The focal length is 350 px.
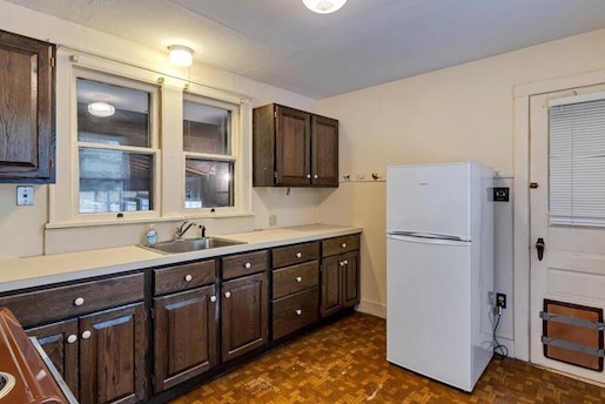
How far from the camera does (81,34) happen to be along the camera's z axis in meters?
2.28

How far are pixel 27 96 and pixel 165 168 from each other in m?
1.02

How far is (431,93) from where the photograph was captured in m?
3.12

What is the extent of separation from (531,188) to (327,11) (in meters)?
2.03

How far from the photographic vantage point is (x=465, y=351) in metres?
2.25

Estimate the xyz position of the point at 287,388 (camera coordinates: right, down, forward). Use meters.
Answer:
(-0.10, 1.23, 2.33)

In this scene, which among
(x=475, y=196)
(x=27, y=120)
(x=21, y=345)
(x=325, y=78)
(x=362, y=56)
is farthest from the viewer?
(x=325, y=78)

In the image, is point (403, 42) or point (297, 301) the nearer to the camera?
point (403, 42)

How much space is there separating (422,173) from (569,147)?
1.06 metres

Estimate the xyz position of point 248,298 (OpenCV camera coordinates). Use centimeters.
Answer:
(-40, 72, 259)

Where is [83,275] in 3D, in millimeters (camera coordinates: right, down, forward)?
(-1113, 373, 1795)

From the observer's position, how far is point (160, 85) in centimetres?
269

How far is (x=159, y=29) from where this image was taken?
2316 millimetres

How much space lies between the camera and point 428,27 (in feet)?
7.37

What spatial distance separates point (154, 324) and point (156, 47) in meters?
1.97

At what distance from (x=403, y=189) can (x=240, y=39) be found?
5.28 ft

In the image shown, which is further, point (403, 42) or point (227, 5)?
point (403, 42)

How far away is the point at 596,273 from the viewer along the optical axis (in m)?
2.35

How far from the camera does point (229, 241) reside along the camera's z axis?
110 inches

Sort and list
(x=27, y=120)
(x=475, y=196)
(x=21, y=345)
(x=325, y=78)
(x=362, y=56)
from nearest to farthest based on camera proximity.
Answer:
(x=21, y=345) → (x=27, y=120) → (x=475, y=196) → (x=362, y=56) → (x=325, y=78)

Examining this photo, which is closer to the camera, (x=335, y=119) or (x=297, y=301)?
(x=297, y=301)

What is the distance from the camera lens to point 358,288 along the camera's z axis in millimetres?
3667

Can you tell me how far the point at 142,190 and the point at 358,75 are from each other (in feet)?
7.02
